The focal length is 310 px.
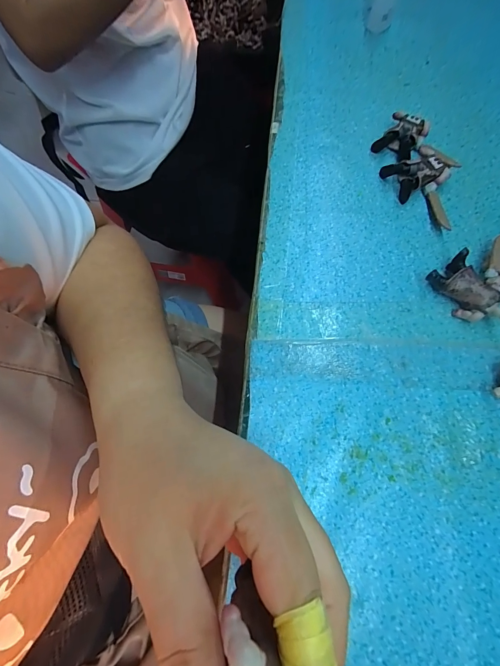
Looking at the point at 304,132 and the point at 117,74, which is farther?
the point at 117,74

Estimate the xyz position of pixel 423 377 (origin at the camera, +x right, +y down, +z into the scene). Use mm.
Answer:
(124, 32, 223)

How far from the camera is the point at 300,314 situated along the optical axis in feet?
0.803

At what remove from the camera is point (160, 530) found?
4.27 inches

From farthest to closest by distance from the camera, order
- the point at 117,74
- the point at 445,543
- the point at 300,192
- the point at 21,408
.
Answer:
the point at 117,74, the point at 300,192, the point at 445,543, the point at 21,408

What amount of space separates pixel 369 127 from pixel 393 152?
0.039 metres

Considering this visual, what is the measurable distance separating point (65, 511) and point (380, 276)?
0.265 m

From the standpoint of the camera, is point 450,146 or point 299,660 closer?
point 299,660

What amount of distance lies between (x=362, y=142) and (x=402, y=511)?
1.047ft

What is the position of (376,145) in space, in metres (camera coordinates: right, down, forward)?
(0.121, -0.179, 0.297)

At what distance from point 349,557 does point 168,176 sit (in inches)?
22.32

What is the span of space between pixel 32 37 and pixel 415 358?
52.5 cm

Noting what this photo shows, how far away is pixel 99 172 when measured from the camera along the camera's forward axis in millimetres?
533

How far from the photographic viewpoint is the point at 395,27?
0.368 metres

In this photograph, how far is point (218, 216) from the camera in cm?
57.5

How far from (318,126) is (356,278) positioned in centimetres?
17.9

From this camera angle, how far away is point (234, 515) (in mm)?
107

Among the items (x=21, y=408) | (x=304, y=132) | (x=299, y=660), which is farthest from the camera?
(x=304, y=132)

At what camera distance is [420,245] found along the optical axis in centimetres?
26.4

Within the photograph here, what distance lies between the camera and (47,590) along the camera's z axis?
18.4 centimetres

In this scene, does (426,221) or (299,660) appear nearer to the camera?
(299,660)

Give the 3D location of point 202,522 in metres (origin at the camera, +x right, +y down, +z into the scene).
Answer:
(-0.017, 0.067, 0.109)

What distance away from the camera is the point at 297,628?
90 millimetres
